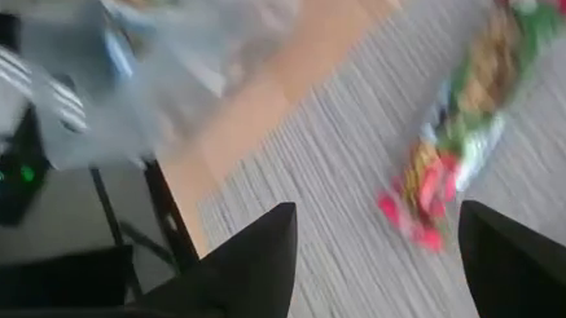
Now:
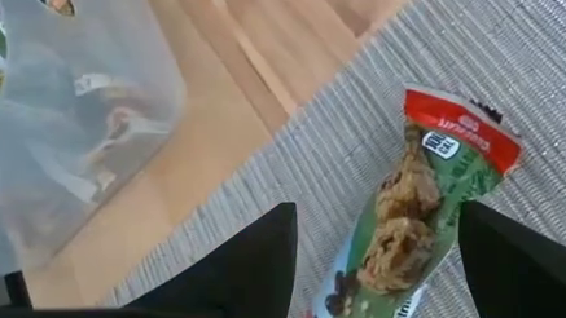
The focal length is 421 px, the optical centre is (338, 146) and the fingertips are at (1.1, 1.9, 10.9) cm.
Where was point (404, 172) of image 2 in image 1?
[493, 27]
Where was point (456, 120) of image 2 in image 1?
out of view
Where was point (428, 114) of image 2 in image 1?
out of view
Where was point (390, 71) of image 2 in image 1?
out of view
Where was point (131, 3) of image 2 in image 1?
out of view
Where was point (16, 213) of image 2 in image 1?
[168, 110]
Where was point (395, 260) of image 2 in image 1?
[490, 89]
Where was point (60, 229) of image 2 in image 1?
[196, 119]
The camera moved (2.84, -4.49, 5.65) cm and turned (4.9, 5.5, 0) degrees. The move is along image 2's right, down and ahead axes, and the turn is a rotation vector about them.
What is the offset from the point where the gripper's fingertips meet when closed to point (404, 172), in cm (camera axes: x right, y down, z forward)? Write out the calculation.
Match in image 1: (493, 27)
Lens distortion: small
Corrected for the turn = (493, 27) rotated by (-4.9, -5.5, 0) degrees = (446, 68)
Parallax in y = 68 - 172 = -104 px
Pixels from centre = 68 - 146 = -78 px
Depth = (focal length * move down - pixels from centre * move ahead) / parallax = (421 * (-4.49) - (-78) * 5.65) / (-104) = (-1890.29 - (-440.7)) / (-104) = -1449.59 / (-104) = 13.9 cm
Right of the camera = (x - centre x) * depth / focal length = (404 - 338) * 13.9 / 421 = 2.2 cm
Down from the camera = (y - centre y) * depth / focal length = (172 - 146) * 13.9 / 421 = 0.9 cm
From the fingertips = (right, down, depth) - fingertips = (2.2, 0.9, 13.9) - (1.1, 1.9, 10.9) = (1.1, -1.0, 3.0) cm
Between the fingers? no
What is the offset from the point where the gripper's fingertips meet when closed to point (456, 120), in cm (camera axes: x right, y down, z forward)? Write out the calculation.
Match in image 1: out of view, so can't triangulate
Estimated depth: about 12.8 cm
Right of the camera = (x - centre x) * depth / focal length = (456 - 338) * 12.8 / 421 = 3.6 cm
Down from the camera = (y - centre y) * depth / focal length = (120 - 146) * 12.8 / 421 = -0.8 cm
From the fingertips = (right, down, depth) - fingertips = (3.6, -0.8, 12.8) - (1.1, 1.9, 10.9) = (2.5, -2.7, 1.9) cm
Between the fingers? no
